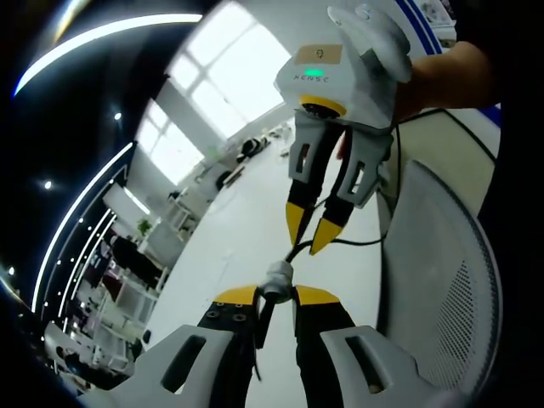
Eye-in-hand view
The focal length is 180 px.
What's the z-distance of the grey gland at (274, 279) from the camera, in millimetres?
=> The z-distance from the camera to the grey gland at (274, 279) is 108 mm.
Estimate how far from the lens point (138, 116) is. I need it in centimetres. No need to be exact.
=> Seen from the camera, point (138, 116) lies at a depth of 266 cm.
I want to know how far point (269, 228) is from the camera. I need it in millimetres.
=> Point (269, 228) appears at a camera distance of 687 mm.
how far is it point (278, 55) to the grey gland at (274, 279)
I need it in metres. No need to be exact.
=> A straight line from point (278, 55) to the grey gland at (274, 279) would be 2.46 m long.
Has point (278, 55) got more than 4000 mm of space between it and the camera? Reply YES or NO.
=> NO
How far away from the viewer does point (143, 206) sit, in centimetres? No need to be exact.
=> Relative to the camera, point (143, 206) sits at a depth of 458 cm.
